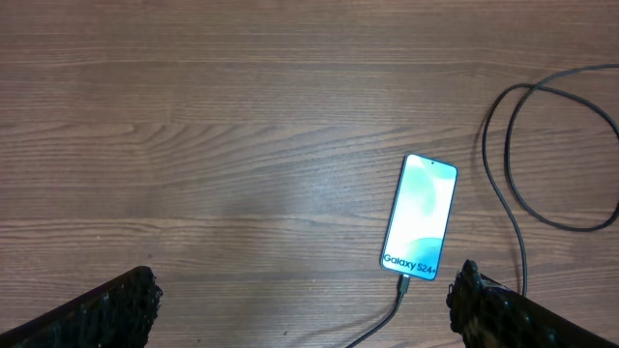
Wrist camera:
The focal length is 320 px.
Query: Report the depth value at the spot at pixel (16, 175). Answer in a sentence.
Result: The scene depth at the spot at pixel (16, 175) is 0.389 metres.
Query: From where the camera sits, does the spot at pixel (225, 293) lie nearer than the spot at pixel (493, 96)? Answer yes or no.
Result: yes
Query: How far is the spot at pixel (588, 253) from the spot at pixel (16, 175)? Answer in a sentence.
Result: The spot at pixel (588, 253) and the spot at pixel (16, 175) sit about 0.768 metres from each other.
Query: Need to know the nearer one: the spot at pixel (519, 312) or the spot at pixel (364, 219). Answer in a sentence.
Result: In the comparison between the spot at pixel (519, 312) and the spot at pixel (364, 219), the closer to the camera is the spot at pixel (519, 312).
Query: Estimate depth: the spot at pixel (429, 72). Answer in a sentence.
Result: In this image, the depth of the spot at pixel (429, 72) is roughly 0.458 metres.
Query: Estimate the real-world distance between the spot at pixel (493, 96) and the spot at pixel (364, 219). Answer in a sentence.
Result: The straight-line distance between the spot at pixel (493, 96) and the spot at pixel (364, 219) is 0.270 metres.
